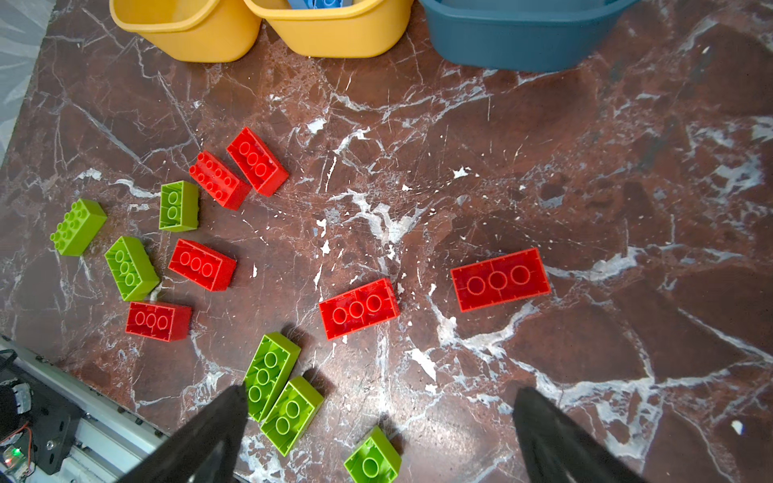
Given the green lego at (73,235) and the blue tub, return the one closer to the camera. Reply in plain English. Should be the blue tub.
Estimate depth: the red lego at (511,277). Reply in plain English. Roughly 20.2 centimeters from the viewpoint.
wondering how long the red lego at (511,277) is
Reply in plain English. That's around 6.4 centimeters.
